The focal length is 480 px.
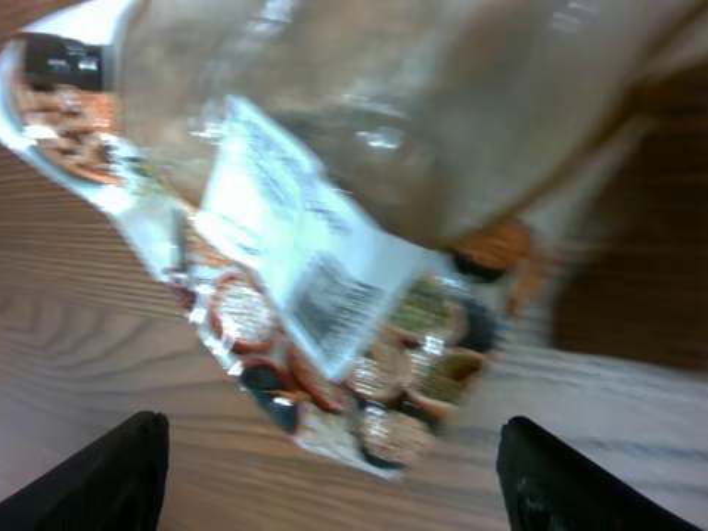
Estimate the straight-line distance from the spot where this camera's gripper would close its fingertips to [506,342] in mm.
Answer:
49

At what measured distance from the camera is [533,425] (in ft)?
0.284

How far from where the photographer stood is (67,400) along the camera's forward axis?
26.9cm

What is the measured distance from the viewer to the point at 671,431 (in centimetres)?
10.6

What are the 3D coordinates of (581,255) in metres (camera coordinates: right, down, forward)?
(0.048, -0.002, 0.102)

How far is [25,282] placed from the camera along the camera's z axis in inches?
9.50

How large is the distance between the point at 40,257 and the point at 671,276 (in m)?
0.249

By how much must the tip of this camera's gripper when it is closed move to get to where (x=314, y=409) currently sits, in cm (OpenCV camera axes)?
(-0.7, 0.5, 3.5)

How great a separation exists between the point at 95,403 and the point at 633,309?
0.256 meters

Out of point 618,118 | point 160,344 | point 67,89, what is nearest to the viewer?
point 618,118

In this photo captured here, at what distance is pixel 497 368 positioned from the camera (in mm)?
121

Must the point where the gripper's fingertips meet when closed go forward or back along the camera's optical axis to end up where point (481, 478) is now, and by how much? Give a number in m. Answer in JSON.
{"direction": "forward", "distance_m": 0.042}

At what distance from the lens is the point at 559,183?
99 millimetres

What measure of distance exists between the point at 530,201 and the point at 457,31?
0.038 m

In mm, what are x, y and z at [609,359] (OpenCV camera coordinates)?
(56, 21, 107)

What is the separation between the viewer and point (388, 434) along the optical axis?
0.416 ft

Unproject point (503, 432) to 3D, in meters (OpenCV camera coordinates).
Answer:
(0.029, 0.033, 0.095)

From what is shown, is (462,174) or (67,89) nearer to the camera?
(462,174)

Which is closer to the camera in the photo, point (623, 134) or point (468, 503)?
point (623, 134)

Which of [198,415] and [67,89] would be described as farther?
[198,415]

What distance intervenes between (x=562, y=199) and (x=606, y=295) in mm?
23

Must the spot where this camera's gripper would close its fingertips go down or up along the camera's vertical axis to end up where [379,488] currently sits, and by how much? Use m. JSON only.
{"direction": "down", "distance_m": 0.040}

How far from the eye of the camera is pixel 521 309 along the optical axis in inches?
4.44

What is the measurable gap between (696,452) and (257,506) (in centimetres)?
16.5

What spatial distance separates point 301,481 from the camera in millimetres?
180

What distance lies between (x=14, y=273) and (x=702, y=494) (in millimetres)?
294

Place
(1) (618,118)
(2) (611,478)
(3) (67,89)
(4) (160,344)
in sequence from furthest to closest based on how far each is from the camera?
(4) (160,344), (3) (67,89), (1) (618,118), (2) (611,478)
